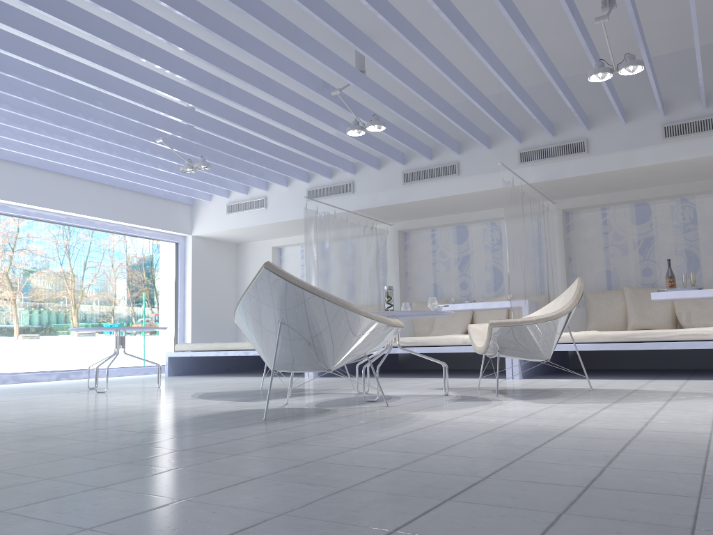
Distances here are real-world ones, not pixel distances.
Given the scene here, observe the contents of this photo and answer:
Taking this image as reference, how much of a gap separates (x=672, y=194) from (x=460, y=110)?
250 centimetres

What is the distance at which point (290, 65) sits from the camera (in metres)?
4.91

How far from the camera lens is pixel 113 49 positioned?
18.6 ft

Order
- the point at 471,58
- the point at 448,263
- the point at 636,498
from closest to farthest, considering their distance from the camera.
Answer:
1. the point at 636,498
2. the point at 471,58
3. the point at 448,263

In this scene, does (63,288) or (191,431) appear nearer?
(191,431)

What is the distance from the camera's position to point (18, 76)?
15.7ft

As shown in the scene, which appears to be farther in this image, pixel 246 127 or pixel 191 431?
pixel 246 127

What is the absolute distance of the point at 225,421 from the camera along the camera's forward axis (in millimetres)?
2868

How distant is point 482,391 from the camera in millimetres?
4277

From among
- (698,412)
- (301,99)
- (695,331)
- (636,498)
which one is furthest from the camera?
(301,99)

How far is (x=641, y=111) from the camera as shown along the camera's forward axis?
6081 mm

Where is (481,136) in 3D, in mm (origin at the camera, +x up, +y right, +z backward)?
(1413, 1346, -6649)

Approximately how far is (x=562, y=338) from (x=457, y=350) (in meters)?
0.96

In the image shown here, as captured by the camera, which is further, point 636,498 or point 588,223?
point 588,223

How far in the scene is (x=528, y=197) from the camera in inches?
253

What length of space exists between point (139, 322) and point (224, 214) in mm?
2867

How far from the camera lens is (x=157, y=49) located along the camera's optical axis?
4647 millimetres

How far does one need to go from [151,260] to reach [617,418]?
933cm

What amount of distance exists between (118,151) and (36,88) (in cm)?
155

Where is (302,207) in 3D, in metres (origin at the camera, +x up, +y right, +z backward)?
(0.78, -0.71, -8.13)

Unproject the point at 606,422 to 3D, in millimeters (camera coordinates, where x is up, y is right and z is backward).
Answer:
(-635, 1022, -2529)

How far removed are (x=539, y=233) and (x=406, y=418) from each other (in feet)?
14.5

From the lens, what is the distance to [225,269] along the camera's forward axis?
31.8 feet
